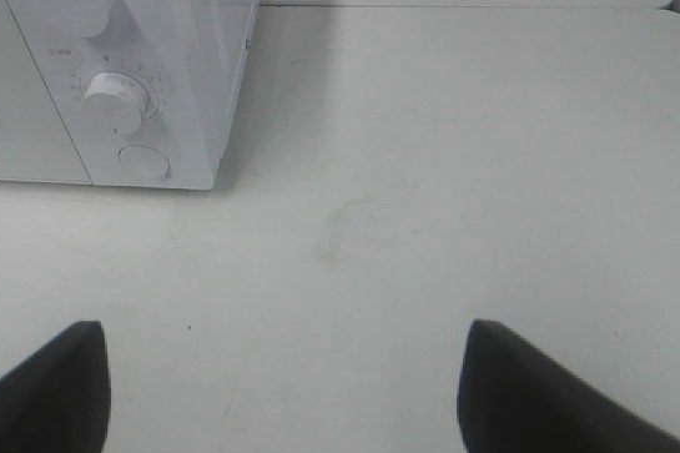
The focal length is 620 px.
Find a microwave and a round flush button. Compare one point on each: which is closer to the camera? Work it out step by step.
Microwave: at (76, 56), depth ≈ 36.7 cm
Round flush button: at (144, 160), depth ≈ 43.6 cm
Depths: 36.7 < 43.6
Closer: microwave
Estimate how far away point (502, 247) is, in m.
0.425
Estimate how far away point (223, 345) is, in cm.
39.2
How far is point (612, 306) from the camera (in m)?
0.394
